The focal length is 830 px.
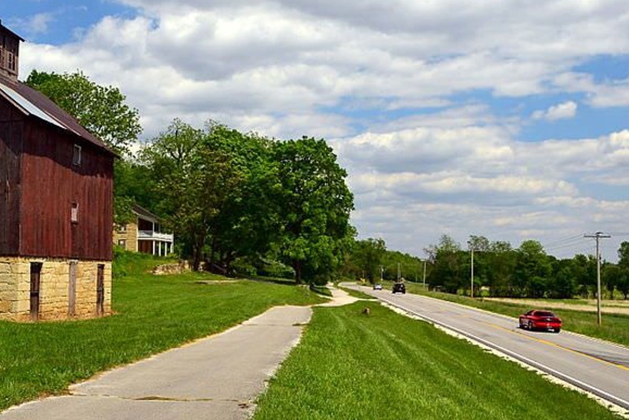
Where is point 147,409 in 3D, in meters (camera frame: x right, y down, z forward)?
(-2.51, 3.00, 12.41)

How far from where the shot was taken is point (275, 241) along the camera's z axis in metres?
80.0

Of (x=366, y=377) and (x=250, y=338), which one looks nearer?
(x=366, y=377)

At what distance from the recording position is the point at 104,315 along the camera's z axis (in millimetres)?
34934

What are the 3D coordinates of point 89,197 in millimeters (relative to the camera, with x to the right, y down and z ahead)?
(-9411, -517, 34025)

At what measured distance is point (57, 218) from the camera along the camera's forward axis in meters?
30.5

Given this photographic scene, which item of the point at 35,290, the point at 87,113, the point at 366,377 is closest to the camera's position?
the point at 366,377

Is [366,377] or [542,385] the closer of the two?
[366,377]

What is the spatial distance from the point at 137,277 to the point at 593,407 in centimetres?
4688

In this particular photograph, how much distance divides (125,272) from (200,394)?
52119 mm

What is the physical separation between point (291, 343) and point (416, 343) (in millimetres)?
11790

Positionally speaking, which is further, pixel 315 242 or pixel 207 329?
pixel 315 242

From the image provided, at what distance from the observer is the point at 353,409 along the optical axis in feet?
44.9

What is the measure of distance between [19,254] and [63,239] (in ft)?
11.8

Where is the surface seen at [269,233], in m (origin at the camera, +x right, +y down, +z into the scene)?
(-4.40, 2.27, 80.01)

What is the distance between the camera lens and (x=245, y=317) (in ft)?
118

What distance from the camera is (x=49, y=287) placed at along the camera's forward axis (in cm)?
2981

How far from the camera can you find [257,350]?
22136 mm

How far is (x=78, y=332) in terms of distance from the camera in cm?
2417

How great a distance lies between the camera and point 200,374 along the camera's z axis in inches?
655

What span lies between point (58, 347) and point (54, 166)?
41.8ft

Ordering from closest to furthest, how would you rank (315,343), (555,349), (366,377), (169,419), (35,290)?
(169,419), (366,377), (315,343), (35,290), (555,349)

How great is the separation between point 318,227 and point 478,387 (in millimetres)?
54392
